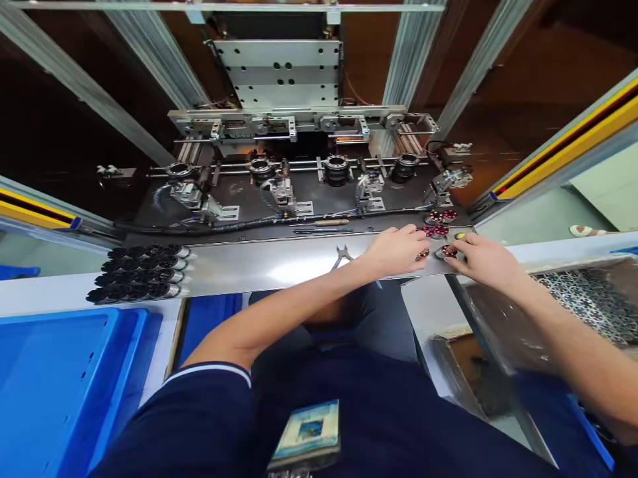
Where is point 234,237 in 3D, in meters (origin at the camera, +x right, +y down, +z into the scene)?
(-0.194, -0.005, 0.512)

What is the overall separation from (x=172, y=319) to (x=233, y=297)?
17.52 inches

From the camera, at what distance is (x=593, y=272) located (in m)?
0.485

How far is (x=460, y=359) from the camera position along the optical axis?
2.692 feet

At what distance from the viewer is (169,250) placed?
489mm

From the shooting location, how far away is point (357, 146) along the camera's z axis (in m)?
1.668

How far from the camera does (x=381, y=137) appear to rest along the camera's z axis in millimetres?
1105

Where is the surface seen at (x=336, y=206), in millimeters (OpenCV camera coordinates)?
(46, -110, 536)

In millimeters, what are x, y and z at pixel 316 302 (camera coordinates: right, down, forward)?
(-3, 130, 322)

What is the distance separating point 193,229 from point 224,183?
20.4 centimetres

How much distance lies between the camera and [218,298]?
101.0 cm

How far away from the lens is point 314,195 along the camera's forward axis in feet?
1.865

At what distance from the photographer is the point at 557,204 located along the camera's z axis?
4.776 feet

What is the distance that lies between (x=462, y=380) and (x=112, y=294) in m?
1.212

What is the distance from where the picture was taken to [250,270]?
1054 mm
